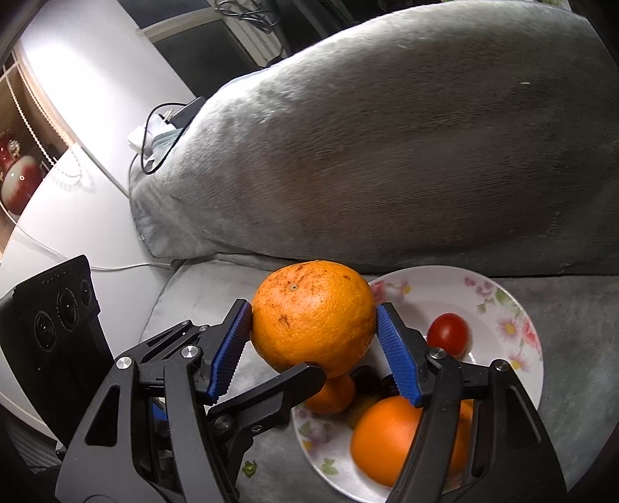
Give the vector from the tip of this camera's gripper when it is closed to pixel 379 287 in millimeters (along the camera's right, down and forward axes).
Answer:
(53, -2, 51)

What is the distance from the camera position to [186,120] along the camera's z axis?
278 millimetres

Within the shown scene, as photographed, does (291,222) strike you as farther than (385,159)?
Yes

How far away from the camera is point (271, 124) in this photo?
122 mm

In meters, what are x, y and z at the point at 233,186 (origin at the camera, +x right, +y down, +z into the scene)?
(-0.061, -0.045, 0.177)

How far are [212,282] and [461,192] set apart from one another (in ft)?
1.199

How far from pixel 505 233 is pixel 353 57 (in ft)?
0.456

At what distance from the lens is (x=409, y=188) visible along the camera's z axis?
122 millimetres

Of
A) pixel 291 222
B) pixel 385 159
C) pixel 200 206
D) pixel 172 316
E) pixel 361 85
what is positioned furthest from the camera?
pixel 172 316

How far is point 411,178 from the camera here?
4.59 inches

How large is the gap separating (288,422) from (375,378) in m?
0.094

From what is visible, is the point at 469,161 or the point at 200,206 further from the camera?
the point at 200,206

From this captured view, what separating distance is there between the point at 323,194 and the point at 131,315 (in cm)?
50.5

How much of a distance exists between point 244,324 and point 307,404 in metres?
0.083

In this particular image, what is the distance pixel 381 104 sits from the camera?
0.093 metres

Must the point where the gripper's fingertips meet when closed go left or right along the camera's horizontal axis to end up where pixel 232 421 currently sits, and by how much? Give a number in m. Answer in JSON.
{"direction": "left", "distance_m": 0.031}

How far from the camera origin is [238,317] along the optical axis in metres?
0.101

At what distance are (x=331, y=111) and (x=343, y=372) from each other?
0.439 ft

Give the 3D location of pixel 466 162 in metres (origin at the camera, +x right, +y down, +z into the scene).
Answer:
(0.077, -0.040, 0.095)

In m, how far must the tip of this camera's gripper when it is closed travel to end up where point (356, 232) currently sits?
0.067

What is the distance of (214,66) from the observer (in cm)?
64.1

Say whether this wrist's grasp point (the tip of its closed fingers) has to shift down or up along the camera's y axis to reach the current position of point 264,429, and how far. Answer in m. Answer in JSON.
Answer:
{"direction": "down", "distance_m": 0.038}

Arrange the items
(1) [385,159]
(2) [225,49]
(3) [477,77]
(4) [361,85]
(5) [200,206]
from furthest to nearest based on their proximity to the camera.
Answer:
(2) [225,49] → (5) [200,206] → (1) [385,159] → (4) [361,85] → (3) [477,77]

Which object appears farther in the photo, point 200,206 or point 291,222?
point 200,206

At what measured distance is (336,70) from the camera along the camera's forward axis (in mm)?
90

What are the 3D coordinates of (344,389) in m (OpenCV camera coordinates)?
(0.021, 0.093, 0.130)

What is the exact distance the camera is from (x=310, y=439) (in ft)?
0.421
